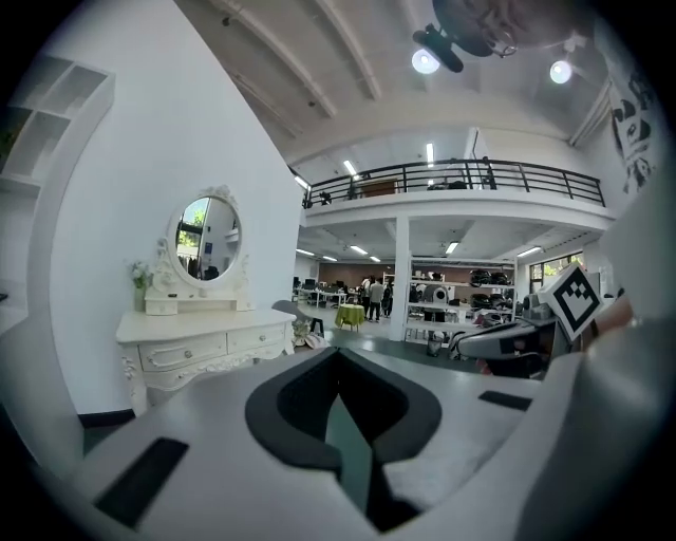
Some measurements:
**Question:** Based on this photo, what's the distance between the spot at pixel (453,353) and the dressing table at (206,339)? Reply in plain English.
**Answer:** That's roughly 2.67 meters.

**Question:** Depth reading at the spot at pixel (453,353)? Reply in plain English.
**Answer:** Around 1.83 meters.

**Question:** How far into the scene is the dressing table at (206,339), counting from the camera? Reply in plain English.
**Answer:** It's 0.56 meters away.

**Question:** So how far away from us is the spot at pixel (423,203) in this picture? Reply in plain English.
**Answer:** 2.74 meters.

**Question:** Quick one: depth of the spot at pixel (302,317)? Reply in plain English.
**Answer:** About 1.45 meters from the camera.

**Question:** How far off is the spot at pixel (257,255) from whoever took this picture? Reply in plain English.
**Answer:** 1.19 meters, roughly.

